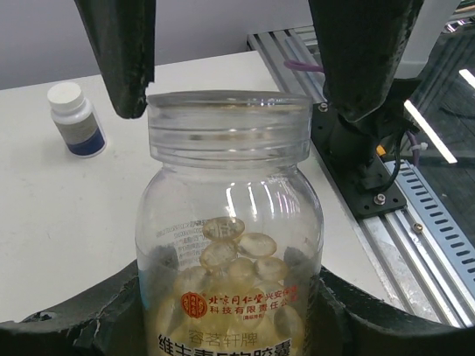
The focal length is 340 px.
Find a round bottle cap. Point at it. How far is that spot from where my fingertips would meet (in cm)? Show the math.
Where the fingertips would meet: pixel (229, 255), depth ≈ 14.9 cm
Round bottle cap: pixel (65, 96), depth ≈ 39.4 cm
Ahead = object depth - fingertip depth = 39.4 - 14.9 = 24.5 cm
Right of the fingertips ≈ -19.0 cm
Down from the fingertips ≈ -15.3 cm
Total distance = √(ahead² + right² + down²) = √(24.5² + (-19.0)² + (-15.3)²) = 34.6 cm
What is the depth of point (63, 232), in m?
0.395
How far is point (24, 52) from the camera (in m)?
0.536
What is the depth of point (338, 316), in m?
0.079
